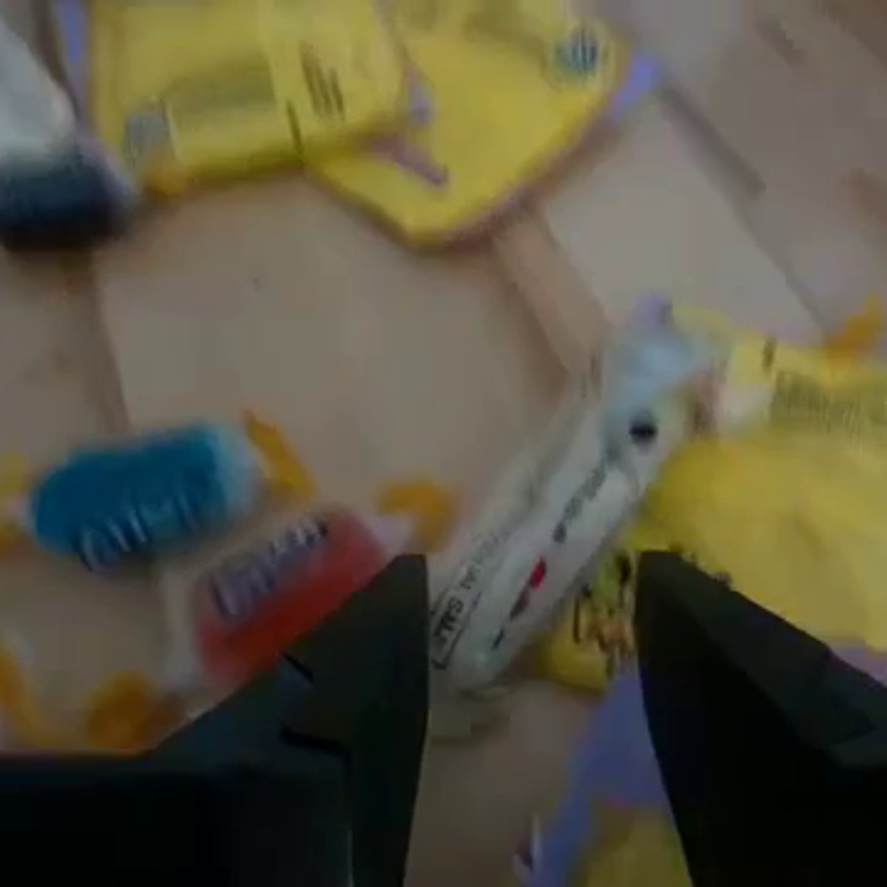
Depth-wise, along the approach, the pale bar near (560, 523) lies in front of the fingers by 12 millimetres.
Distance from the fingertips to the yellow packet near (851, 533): 56 millimetres.
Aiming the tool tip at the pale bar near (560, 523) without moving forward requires 8 millimetres right and 3 millimetres up.
